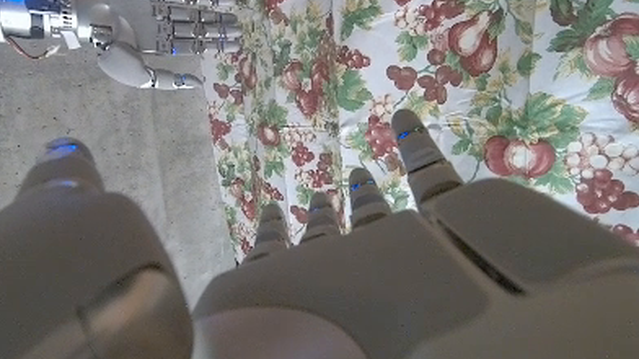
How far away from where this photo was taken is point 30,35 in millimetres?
334

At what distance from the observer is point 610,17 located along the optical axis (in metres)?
0.482

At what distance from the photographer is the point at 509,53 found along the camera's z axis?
0.588m

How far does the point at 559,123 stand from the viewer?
545 mm

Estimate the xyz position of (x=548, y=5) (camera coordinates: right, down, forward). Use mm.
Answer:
(308, -221, 530)

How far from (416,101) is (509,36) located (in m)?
0.170

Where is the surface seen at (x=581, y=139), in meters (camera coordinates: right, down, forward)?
(0.342, -0.052, 0.534)

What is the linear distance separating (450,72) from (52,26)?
0.592m

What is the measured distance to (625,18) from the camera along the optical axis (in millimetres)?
474

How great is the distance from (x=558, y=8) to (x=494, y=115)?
159 millimetres

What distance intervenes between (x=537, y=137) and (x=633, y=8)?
0.173m

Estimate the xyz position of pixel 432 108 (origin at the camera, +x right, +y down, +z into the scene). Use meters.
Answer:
(0.200, -0.121, 0.687)

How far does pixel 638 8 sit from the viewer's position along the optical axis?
465 mm

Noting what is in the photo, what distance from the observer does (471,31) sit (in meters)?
0.613

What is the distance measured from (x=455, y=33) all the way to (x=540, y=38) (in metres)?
0.123

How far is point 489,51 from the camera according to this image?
1.990 ft

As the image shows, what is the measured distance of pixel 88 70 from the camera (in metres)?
0.740
